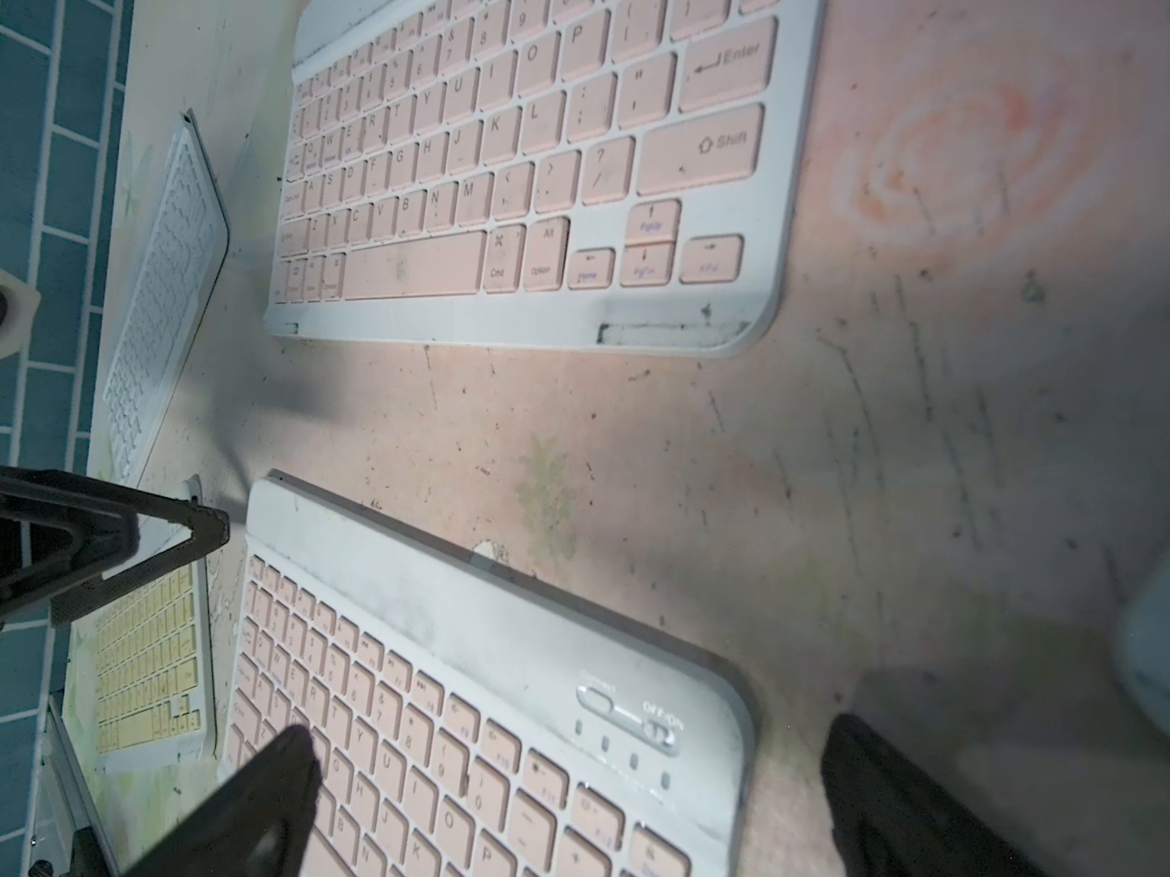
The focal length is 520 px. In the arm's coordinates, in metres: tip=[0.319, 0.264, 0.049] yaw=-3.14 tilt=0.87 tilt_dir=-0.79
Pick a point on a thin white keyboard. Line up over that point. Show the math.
Thin white keyboard: pixel (185, 246)
Where the gripper would land: (648, 693)
Gap right in the picture ≈ -0.349 m
Gap up in the picture ≈ 0.203 m
Picture right, in the arm's axes = (cos(yaw), sin(yaw)) = (cos(-3.14), sin(-3.14)) = (-1.000, -0.002)
Picture up, in the arm's axes = (-sin(yaw), cos(yaw)) = (0.002, -1.000)
Move = gap right · picture right + gap up · picture up = -0.349 · (-1.000, -0.002) + 0.203 · (0.002, -1.000) = (0.349, -0.202) m
Target = tip + move = (0.319, 0.264) + (0.349, -0.202) = (0.668, 0.062) m
Distance to move = √(0.349² + (-0.202)²) = 0.403 m
Lined up before the move (within 0.02 m)? 0.403 ≥ 0.02, so no
